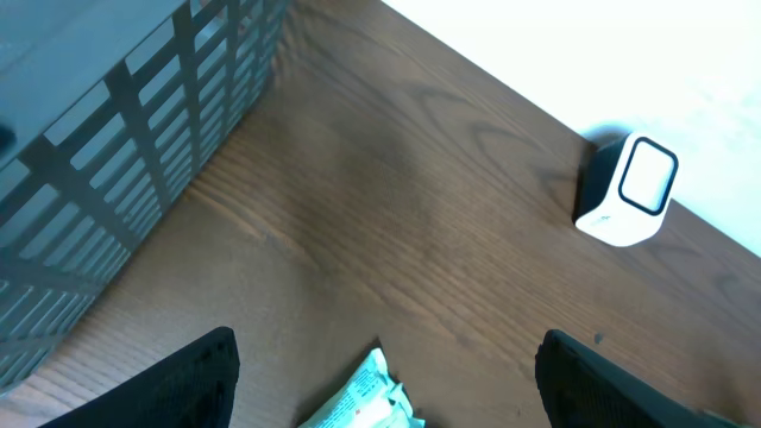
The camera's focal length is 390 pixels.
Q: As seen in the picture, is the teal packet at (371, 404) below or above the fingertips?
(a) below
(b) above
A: a
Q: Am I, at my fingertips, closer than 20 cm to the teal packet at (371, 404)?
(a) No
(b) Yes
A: a
